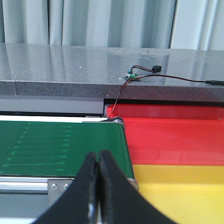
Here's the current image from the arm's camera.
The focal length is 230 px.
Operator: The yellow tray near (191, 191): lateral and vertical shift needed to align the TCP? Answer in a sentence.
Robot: To center the yellow tray near (191, 191) on the tool axis, the gripper moves 14.4 centimetres to the right and 18.1 centimetres down.
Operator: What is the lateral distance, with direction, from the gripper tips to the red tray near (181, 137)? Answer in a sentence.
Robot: The side offset from the fingertips to the red tray near (181, 137) works out to 18.6 centimetres to the right.
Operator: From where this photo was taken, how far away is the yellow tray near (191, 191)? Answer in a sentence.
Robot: Looking through the camera, the yellow tray near (191, 191) is about 36.3 centimetres away.
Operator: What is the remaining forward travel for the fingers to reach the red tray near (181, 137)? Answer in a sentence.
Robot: The forward distance from the fingertips along the gripper's pointing direction to the red tray near (181, 137) is 36.4 centimetres.
